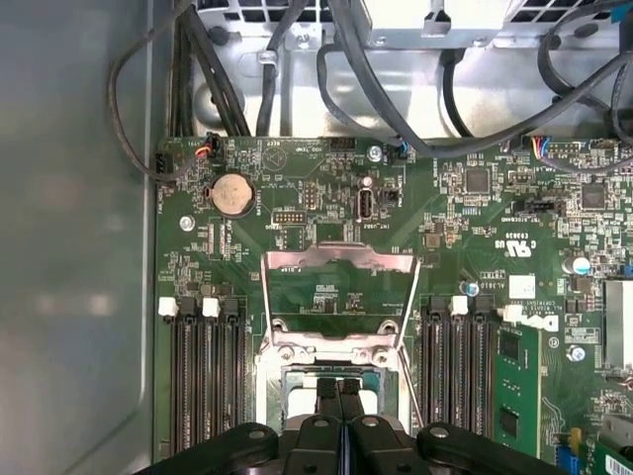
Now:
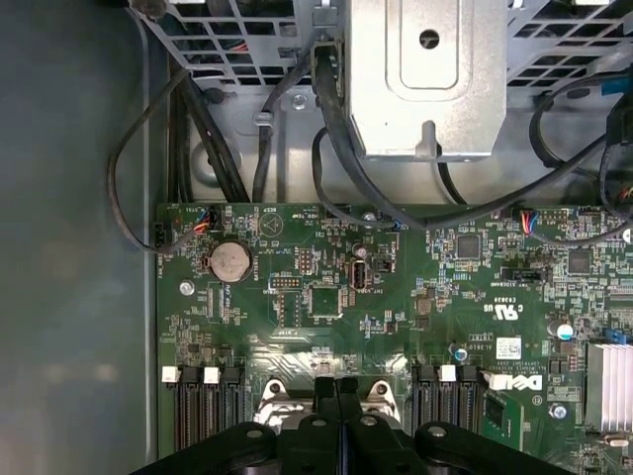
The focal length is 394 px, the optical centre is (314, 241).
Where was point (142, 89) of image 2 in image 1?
[147, 20]
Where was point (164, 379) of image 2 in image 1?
[161, 313]
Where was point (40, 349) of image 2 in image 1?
[29, 228]
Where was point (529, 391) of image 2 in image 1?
[545, 332]
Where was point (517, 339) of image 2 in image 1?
[531, 277]
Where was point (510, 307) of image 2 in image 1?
[523, 243]
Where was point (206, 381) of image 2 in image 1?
[205, 314]
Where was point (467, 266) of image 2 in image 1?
[476, 201]
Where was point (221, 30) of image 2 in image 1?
out of view
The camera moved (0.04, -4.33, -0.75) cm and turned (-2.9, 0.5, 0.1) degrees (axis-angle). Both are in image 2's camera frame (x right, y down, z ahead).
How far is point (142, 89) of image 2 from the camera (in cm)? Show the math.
Same point in image 1: (147, 20)
Lens distortion: small
With the camera's turn undone = (147, 20) rotated by (2.9, -0.5, -0.1) degrees = (137, -8)
Shift in y = -8 − 89 = -97 px
Pixels from centre = -8 − 241 = -249 px
Depth = (focal length × move down − pixels from centre × move ahead) / shift = (394 × (-4.33) − (-249) × (-0.75)) / (-97) = (-1706.02 − 186.75) / (-97) = -1892.77 / (-97) = 19.5 cm
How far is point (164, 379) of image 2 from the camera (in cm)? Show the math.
Same point in image 1: (161, 313)
Lens distortion: small
With the camera's turn undone = (161, 313) rotated by (2.9, -0.5, -0.1) degrees = (158, 293)
Shift in y = 293 − 379 = -86 px
Pixels from centre = 293 − 241 = 52 px
Depth = (focal length × move down − pixels from centre × move ahead) / shift = (394 × (-4.33) − 52 × (-0.75)) / (-86) = (-1706.02 − (-39)) / (-86) = -1667.02 / (-86) = 19.4 cm
